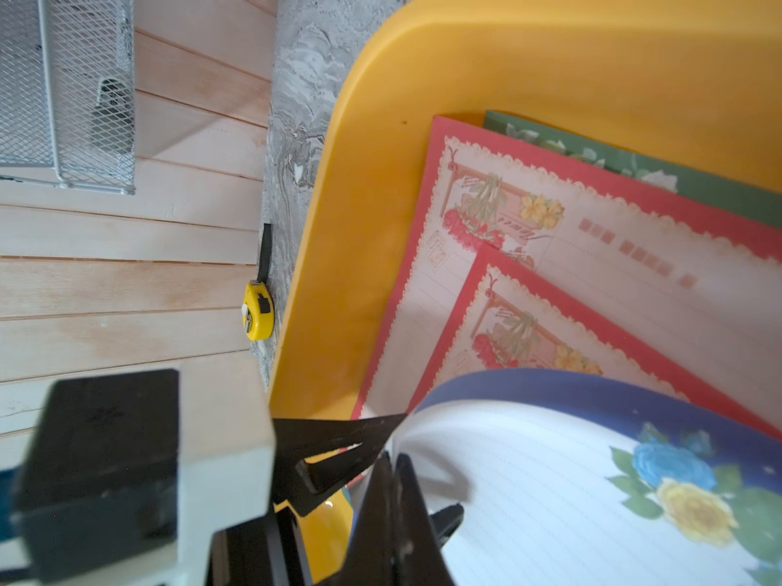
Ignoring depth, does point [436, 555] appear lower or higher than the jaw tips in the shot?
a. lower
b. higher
a.
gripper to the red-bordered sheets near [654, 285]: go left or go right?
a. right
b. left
a.
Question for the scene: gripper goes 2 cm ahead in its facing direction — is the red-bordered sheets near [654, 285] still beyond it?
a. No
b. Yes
b.
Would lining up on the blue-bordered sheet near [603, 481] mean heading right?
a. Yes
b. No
a.
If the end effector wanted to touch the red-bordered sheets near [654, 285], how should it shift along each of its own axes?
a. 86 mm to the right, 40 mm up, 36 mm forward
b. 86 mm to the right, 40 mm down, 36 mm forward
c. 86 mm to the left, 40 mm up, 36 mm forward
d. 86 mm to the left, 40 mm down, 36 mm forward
a.
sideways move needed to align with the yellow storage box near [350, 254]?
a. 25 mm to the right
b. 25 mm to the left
b.
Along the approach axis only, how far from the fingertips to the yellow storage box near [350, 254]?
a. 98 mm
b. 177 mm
a.
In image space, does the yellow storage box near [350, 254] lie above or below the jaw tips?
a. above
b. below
a.
